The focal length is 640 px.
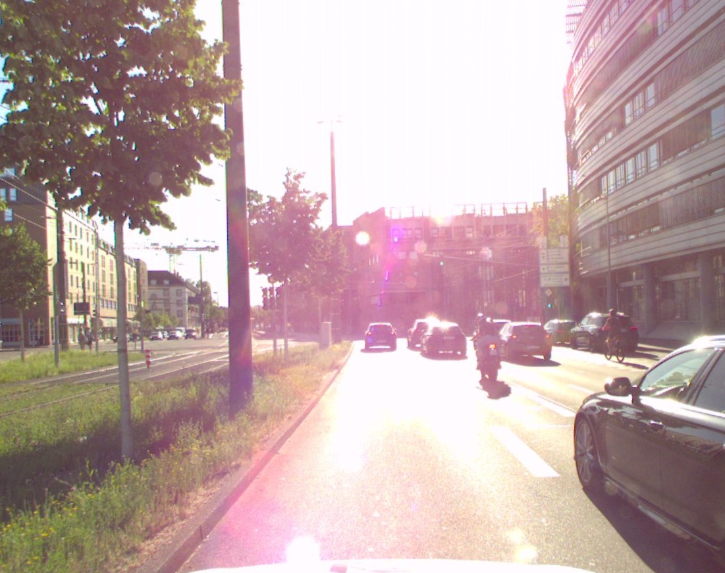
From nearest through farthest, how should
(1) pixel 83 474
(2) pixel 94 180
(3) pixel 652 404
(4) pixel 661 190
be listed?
(3) pixel 652 404, (1) pixel 83 474, (2) pixel 94 180, (4) pixel 661 190

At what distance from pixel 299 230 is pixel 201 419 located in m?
8.76

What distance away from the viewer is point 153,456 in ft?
22.7

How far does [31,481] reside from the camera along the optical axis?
19.8 ft

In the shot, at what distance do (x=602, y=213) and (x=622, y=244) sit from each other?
396 centimetres

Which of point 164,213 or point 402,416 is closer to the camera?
point 164,213

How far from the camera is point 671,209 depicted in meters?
32.0

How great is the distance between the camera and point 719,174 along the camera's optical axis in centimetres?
2780

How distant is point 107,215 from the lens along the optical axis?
22.6 feet

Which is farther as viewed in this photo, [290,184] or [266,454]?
[290,184]

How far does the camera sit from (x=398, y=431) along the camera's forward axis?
28.8 ft

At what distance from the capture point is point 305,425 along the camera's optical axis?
933 cm

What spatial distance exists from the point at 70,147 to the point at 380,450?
4.57m

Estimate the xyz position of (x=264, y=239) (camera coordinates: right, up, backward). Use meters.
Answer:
(-2.63, 1.21, -17.32)

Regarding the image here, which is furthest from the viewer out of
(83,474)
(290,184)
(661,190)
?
(661,190)

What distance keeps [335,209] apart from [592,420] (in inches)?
1383

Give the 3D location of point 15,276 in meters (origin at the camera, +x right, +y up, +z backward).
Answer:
(-15.24, 0.39, -28.38)

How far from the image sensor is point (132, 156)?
6.34 metres

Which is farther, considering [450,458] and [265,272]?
[265,272]

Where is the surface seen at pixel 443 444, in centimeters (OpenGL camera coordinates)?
(100, -192, -774)

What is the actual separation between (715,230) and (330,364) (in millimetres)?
19382

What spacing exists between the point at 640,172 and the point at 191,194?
35052 mm

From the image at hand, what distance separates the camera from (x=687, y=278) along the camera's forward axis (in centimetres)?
3298
